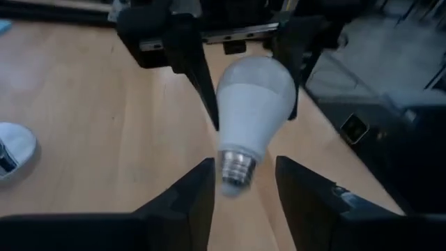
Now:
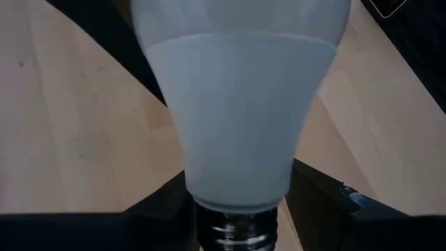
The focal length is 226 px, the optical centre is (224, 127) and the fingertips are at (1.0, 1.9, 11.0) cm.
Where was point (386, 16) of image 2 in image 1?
[354, 142]
